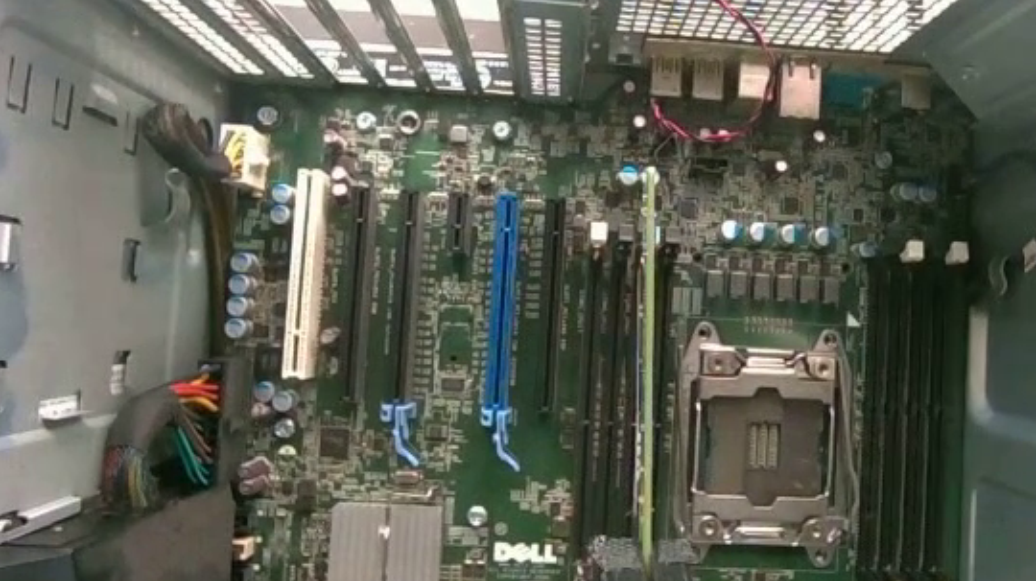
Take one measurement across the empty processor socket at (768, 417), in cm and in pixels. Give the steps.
Physical size ≈ 8.3 cm
Endpoints: (759, 543), (773, 349)
Size in pixels = sqrt((773 - 759)^2 + (543 - 349)^2) = 195 px
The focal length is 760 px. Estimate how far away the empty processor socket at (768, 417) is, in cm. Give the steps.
Distance from the camera = focal length * physical size / size in pixels = 760 * 8.3 / 195 = 32.3 cm
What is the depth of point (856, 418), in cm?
33.2
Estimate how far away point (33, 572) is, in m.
0.190
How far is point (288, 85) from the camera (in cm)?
32.3
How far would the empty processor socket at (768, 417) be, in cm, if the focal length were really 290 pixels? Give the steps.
Distance from the camera = focal length * physical size / size in pixels = 290 * 8.3 / 195 = 12.3 cm
